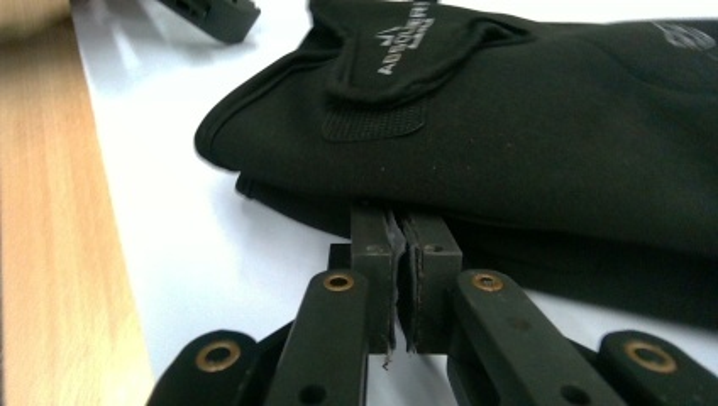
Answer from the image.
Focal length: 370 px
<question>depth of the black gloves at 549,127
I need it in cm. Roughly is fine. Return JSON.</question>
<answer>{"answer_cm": 8}</answer>
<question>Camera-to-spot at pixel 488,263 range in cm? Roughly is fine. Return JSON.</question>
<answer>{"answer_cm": 10}</answer>
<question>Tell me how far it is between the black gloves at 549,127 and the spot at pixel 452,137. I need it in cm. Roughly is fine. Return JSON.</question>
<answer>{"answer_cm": 2}</answer>
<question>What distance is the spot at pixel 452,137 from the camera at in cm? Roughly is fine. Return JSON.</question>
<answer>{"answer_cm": 8}</answer>
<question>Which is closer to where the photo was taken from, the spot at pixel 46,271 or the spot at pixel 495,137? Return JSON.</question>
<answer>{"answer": "spot at pixel 495,137"}</answer>
